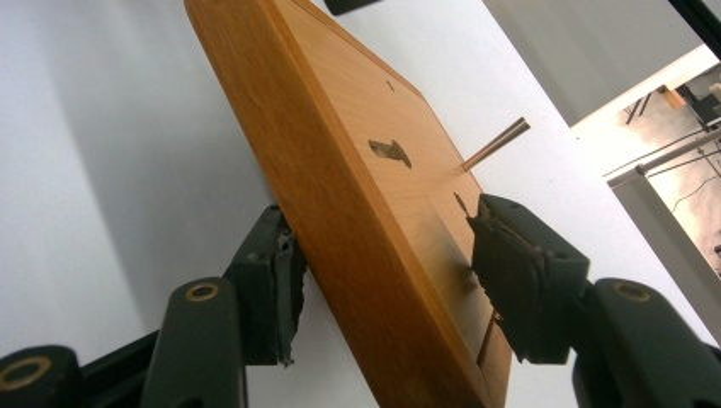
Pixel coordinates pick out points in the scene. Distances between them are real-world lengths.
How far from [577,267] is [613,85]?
1.714m

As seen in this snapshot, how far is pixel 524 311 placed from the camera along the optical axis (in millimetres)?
76

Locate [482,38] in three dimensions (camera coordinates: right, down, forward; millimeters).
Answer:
(133, -180, 400)

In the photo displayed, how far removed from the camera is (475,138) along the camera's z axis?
291 mm

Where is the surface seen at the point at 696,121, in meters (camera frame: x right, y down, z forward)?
(3.943, -0.962, 4.304)

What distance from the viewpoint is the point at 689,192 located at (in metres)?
2.937

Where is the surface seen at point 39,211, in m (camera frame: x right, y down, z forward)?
(-0.099, 0.003, 0.114)

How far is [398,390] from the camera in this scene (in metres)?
0.074

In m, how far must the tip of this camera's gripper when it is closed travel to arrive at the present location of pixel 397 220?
0.033

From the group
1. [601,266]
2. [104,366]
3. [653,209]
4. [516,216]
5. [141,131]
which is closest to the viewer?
[104,366]

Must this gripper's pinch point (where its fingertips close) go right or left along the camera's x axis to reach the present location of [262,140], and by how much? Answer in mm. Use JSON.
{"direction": "left", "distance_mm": 30}

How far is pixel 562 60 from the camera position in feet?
4.988

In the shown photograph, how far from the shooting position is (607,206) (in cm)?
38.5

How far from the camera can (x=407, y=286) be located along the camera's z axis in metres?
0.071

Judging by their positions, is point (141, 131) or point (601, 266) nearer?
point (141, 131)

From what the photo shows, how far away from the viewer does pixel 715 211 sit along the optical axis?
309.2 centimetres

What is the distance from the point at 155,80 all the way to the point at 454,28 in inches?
12.06

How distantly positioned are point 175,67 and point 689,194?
3.856 m

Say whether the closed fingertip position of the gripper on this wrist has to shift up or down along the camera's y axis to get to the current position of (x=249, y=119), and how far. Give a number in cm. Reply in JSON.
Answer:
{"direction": "up", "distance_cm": 2.5}

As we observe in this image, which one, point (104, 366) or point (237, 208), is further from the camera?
point (237, 208)

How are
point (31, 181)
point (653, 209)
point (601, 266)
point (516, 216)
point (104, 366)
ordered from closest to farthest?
point (104, 366), point (516, 216), point (31, 181), point (601, 266), point (653, 209)

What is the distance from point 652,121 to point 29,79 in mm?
4671

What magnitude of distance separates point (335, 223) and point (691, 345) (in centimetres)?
6.1

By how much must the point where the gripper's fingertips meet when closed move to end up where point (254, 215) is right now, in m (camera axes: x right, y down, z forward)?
(-0.053, -0.002, 0.042)

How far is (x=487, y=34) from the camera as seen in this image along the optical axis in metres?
0.415

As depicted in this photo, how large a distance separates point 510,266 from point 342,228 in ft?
0.125

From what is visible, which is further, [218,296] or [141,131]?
[141,131]
